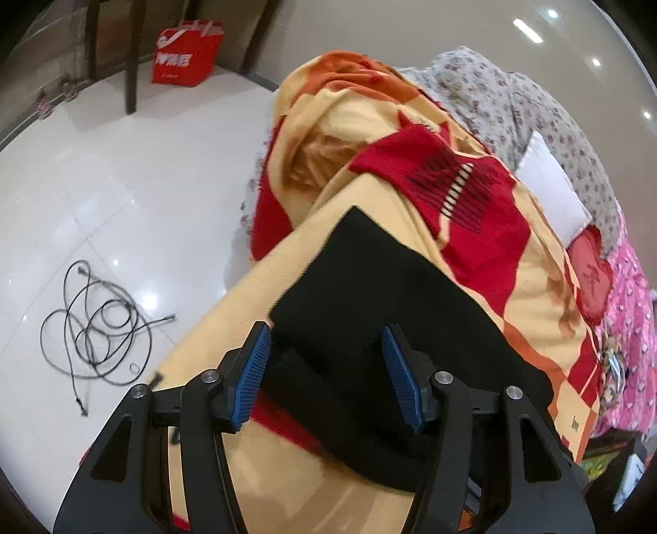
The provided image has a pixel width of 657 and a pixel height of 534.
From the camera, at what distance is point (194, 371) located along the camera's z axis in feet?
0.369

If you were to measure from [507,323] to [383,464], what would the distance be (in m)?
0.225

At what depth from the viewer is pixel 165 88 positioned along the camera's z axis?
0.880 meters

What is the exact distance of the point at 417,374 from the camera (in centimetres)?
7.9

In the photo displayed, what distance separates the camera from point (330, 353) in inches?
4.87

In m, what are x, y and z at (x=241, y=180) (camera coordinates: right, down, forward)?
(-0.302, -0.322, 0.840)

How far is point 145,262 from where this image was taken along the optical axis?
0.583 meters

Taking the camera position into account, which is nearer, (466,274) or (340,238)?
(340,238)

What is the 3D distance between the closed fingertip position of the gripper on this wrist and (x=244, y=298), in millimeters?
52

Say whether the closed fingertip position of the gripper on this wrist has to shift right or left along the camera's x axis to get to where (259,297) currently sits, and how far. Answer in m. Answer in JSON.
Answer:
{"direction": "left", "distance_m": 0.039}

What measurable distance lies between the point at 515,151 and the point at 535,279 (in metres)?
0.637

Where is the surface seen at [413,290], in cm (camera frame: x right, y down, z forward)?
(5.2, 1.2, 14.2)

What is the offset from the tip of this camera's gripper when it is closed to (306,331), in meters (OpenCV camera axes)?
(-0.009, -0.004, -0.006)

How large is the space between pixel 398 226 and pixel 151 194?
809mm

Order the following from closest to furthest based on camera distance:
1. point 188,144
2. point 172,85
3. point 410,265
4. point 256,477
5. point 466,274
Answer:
point 256,477 < point 410,265 < point 466,274 < point 188,144 < point 172,85

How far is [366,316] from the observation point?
0.133 meters

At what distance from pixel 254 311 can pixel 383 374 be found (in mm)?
79

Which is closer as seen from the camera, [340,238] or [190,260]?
[340,238]

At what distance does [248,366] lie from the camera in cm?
8.5

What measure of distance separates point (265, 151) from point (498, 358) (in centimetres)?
43.8

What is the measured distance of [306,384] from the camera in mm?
116

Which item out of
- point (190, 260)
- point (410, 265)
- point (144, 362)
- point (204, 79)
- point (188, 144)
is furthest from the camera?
point (204, 79)

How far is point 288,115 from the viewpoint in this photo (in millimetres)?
321

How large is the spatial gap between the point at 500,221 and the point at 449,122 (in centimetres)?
31.5

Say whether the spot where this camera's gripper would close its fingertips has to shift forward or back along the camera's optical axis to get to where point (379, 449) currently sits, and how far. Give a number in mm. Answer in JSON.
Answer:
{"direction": "back", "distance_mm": 24}

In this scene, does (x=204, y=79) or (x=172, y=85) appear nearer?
(x=172, y=85)

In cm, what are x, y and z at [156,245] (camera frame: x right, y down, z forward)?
(-49.1, -6.8, 61.6)
